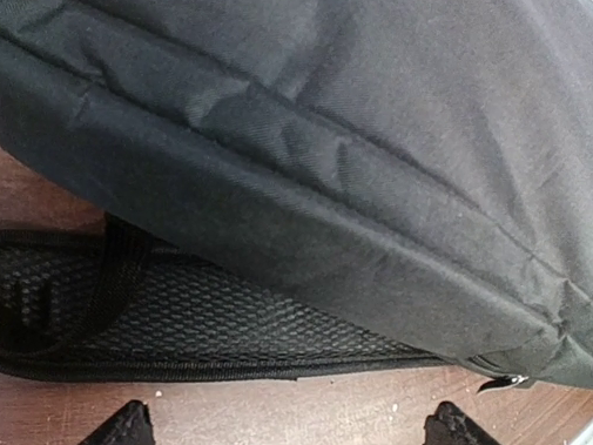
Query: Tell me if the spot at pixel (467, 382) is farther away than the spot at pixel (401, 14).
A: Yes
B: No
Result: A
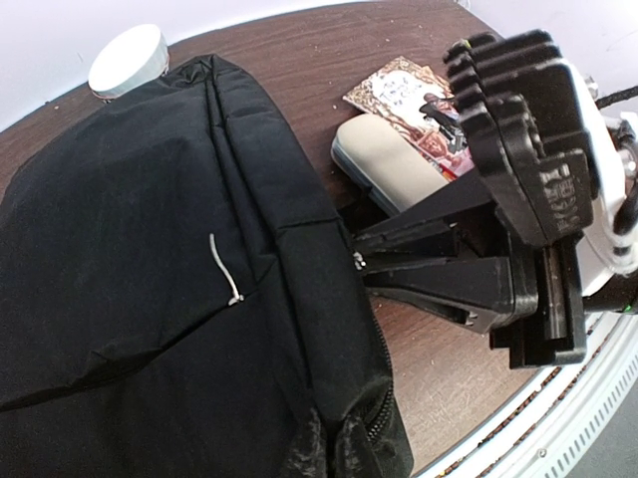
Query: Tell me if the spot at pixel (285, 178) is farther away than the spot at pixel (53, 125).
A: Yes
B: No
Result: B
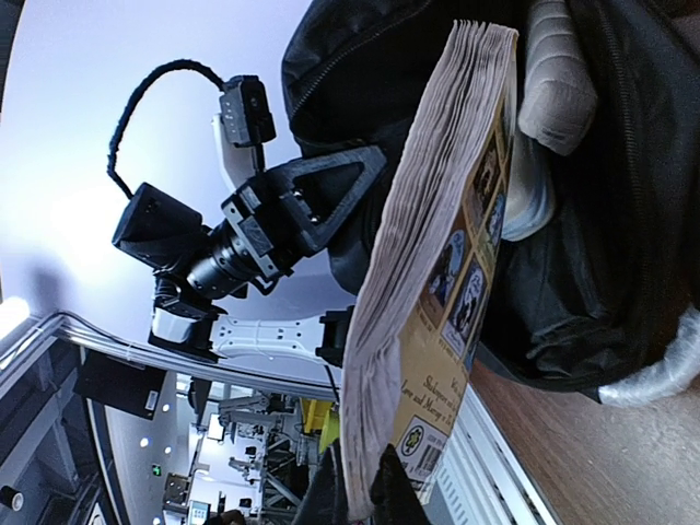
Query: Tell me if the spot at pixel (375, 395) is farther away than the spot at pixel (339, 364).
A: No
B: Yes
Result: A
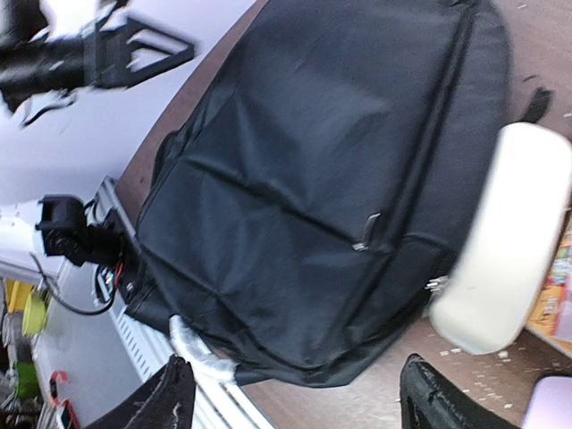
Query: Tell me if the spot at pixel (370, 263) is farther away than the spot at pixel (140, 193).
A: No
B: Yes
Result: A
